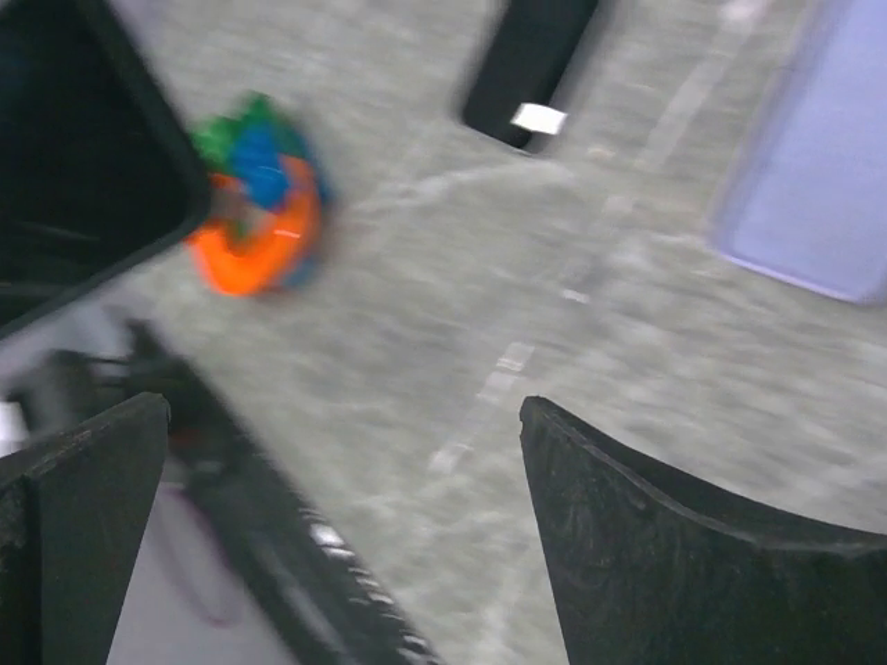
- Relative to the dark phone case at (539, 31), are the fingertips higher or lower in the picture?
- lower
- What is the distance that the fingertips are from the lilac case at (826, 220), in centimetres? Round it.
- 26 cm
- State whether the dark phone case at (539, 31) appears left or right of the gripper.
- right
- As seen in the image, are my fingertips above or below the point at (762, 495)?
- above
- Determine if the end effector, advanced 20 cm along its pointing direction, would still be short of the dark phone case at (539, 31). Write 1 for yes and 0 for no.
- 1
